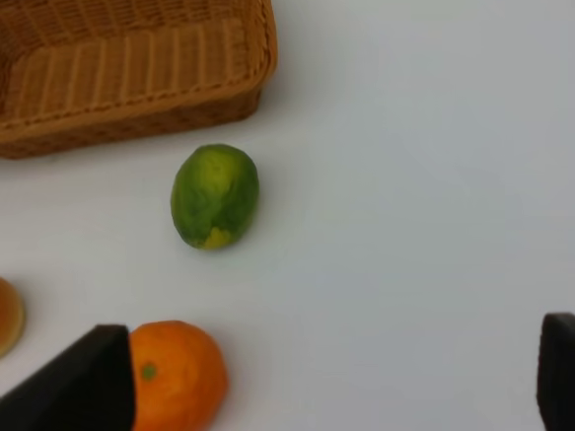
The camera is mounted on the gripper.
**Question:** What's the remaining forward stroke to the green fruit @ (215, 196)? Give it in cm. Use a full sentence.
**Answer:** Along the tool axis, the green fruit @ (215, 196) sits beyond the tool tip by 29 cm.

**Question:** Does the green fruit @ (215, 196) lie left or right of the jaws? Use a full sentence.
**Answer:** Aligning the TCP with the green fruit @ (215, 196) requires a shift to the left.

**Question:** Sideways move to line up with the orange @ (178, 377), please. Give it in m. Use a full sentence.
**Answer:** The left/right displacement of the orange @ (178, 377) relative to the tool tip is 0.08 m to the left.

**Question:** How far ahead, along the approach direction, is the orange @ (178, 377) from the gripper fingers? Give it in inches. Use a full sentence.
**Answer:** Moving straight along its axis, the tool tip reaches the level of the orange @ (178, 377) after 7 in.

